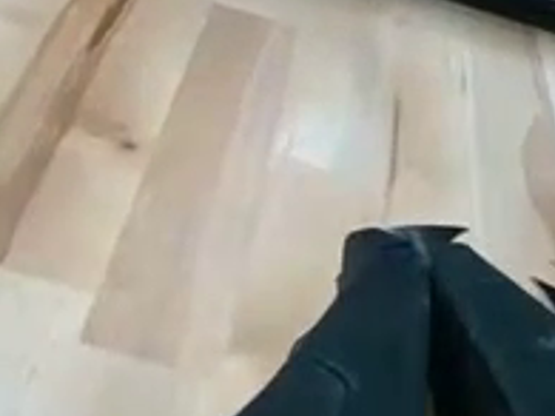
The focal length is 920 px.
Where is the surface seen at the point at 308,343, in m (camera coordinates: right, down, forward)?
(0.003, 0.011, 0.081)

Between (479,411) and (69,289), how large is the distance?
0.768 feet

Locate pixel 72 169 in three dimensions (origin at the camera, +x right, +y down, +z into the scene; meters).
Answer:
(-0.073, -0.015, 0.339)

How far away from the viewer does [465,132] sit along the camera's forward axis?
439 mm

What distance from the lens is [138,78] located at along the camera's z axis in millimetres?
392

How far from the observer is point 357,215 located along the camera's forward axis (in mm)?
366

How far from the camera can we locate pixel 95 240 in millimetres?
315

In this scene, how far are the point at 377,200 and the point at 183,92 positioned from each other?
0.310 ft

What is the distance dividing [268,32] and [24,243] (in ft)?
0.643

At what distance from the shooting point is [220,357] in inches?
11.54

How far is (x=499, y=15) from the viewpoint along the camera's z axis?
55.7 centimetres

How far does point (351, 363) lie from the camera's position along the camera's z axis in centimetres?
7.5

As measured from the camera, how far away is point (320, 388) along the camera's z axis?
72 mm

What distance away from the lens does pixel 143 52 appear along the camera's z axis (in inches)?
16.10

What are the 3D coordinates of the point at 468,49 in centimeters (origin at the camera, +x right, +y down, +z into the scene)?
(10.8, -8.9, 51.0)

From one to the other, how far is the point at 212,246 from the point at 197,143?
0.189 ft
